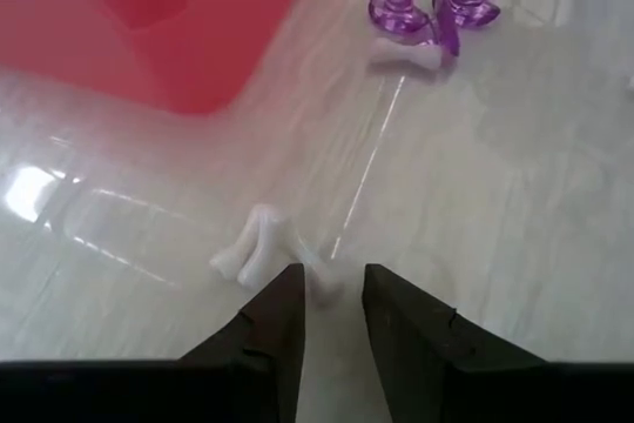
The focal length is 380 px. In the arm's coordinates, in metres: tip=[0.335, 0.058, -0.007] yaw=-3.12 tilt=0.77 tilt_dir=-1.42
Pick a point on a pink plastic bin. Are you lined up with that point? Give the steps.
Pink plastic bin: at (166, 53)
Where the gripper would land if lowered vertically: (337, 283)
Offset right in the picture: about -0.044 m
Offset up in the picture: about 0.057 m
Picture right, in the arm's axes = (cos(yaw), sin(yaw)) = (cos(-3.12), sin(-3.12)) = (-1.000, -0.022)
Picture up, in the arm's axes = (-sin(yaw), cos(yaw)) = (0.022, -1.000)
Move = offset right * picture right + offset up * picture up = -0.044 * (-1.000, -0.022) + 0.057 * (0.022, -1.000) = (0.045, -0.056) m
Target = tip + move = (0.335, 0.058) + (0.045, -0.056) = (0.380, 0.002) m
Length of the move = sqrt(0.045^2 + (-0.056)^2) = 0.072 m
Lined up (within 0.02 m)? 0.072 >= 0.02, so no
